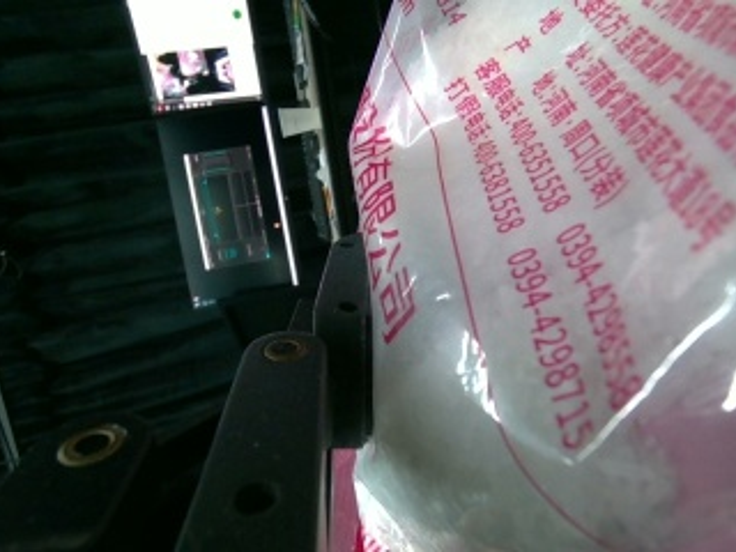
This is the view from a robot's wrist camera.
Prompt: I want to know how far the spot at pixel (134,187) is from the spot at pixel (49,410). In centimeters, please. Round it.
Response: 102 cm.

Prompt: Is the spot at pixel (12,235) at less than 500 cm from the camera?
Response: Yes.

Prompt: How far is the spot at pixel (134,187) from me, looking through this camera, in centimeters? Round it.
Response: 207 cm.

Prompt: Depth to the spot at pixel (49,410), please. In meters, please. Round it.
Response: 2.20 m.

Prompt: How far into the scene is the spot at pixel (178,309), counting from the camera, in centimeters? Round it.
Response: 216 cm.

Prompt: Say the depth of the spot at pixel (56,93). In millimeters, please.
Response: 1998 mm.

